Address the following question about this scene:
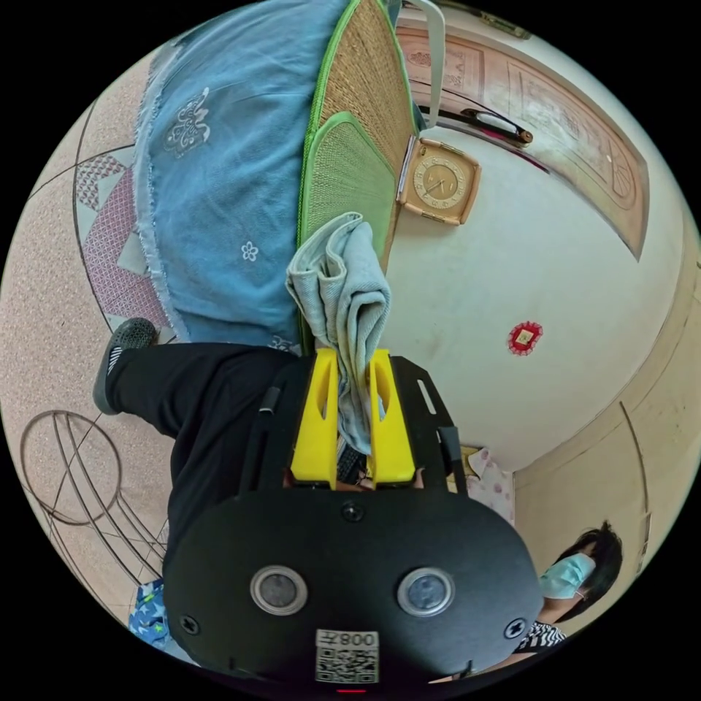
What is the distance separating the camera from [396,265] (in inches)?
46.82

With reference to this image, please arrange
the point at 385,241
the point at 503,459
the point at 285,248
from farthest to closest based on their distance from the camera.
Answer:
1. the point at 503,459
2. the point at 385,241
3. the point at 285,248

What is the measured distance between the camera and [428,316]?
1341 millimetres

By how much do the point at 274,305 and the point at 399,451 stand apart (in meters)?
0.261

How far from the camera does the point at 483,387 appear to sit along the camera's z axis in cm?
156.6

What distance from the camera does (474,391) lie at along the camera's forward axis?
63.72 inches

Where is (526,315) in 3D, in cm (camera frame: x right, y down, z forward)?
(116.3, -28.1, 109.1)

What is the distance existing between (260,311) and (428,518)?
295 mm

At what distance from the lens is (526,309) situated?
3.505 feet

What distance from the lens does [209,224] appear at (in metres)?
0.190

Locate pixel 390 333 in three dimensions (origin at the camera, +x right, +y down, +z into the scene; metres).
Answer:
(0.256, -0.170, 1.503)

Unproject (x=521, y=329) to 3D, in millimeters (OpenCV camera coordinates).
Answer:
(1172, -188, 1163)

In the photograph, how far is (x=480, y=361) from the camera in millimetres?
1424

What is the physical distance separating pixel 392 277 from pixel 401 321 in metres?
0.329

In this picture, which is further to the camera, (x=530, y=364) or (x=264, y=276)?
(x=530, y=364)

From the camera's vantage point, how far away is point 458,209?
2.737 ft

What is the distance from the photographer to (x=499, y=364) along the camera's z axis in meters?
1.384

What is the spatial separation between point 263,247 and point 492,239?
1.246 metres

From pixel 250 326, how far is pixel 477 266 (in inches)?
49.37

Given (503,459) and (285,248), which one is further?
(503,459)

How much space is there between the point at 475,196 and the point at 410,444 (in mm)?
1254

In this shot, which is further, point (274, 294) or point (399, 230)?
point (399, 230)

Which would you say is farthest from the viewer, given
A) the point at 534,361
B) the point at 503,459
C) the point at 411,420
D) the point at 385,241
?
the point at 503,459
